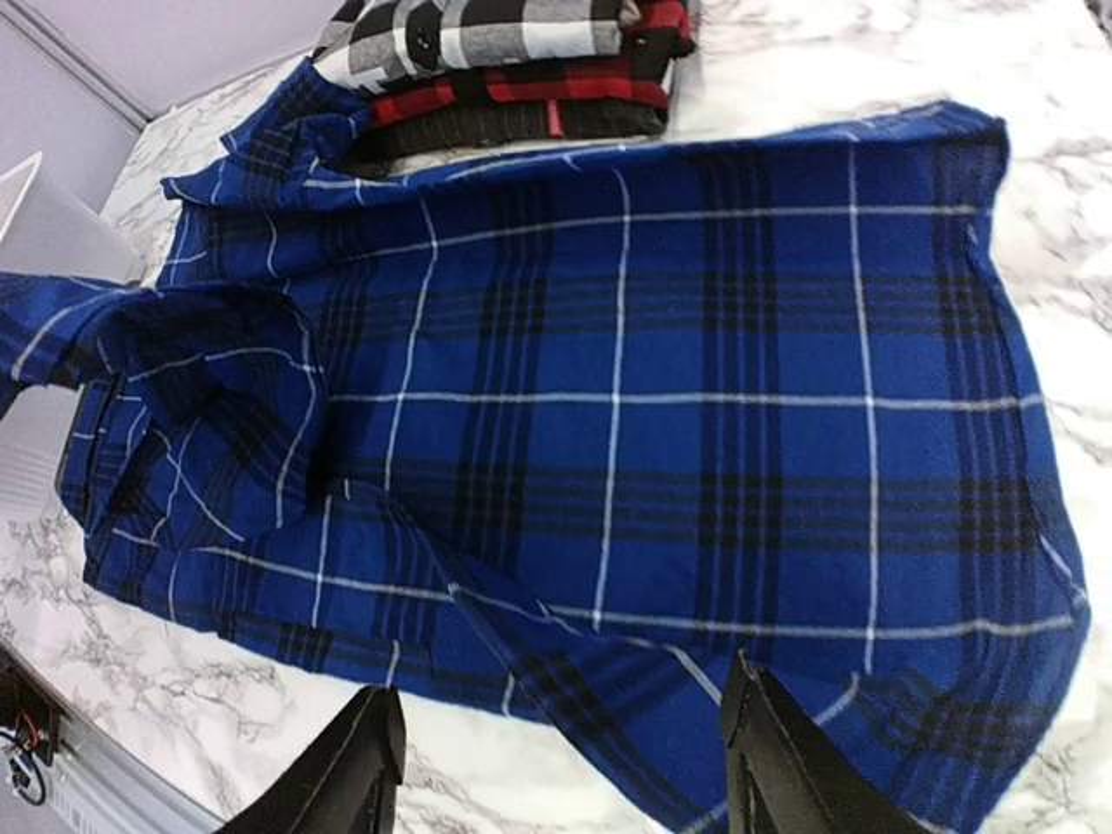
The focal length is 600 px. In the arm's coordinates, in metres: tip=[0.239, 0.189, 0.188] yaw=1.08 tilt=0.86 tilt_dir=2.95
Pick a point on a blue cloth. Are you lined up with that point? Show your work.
Blue cloth: at (534, 435)
Where the gripper would land if lowered straight down: (652, 666)
Error right in the picture ~ -0.063 m
Error up in the picture ~ 0.112 m
Picture right, in the arm's axes = (cos(yaw), sin(yaw)) = (cos(1.08), sin(1.08)) = (0.471, 0.882)
Picture up, in the arm's axes = (-sin(yaw), cos(yaw)) = (-0.882, 0.471)
Move = error right * picture right + error up * picture up = -0.063 * (0.471, 0.882) + 0.112 * (-0.882, 0.471) = (-0.128, -0.003) m
New position = tip + move = (0.239, 0.189) + (-0.128, -0.003) = (0.111, 0.186) m
Length of the move = sqrt((-0.128)**2 + (-0.003)**2) = 0.128 m
Lined up (within 0.02 m)? 0.128 >= 0.02, so no
